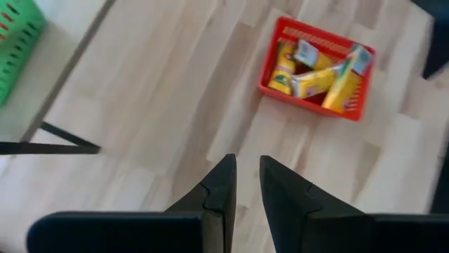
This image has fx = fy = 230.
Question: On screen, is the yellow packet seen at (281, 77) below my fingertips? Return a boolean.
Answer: False.

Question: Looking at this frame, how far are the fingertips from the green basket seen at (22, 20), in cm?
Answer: The separation between the fingertips and the green basket seen at (22, 20) measures 20.6 cm.

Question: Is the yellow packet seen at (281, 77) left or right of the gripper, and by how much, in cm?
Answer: To line the gripper up with the yellow packet seen at (281, 77), it needs to move 6.8 cm right.

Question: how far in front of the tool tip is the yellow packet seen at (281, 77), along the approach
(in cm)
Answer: The yellow packet seen at (281, 77) lies ahead of the gripper tips, along the gripper axis, by 23.1 cm.

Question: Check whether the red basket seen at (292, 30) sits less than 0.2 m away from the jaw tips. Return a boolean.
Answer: False

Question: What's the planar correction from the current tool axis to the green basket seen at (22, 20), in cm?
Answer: The alignment correction needed for the green basket seen at (22, 20) in the gripper frame is 16.7 cm left and 7.4 cm up.

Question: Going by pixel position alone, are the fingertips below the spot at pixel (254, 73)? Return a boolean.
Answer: True.

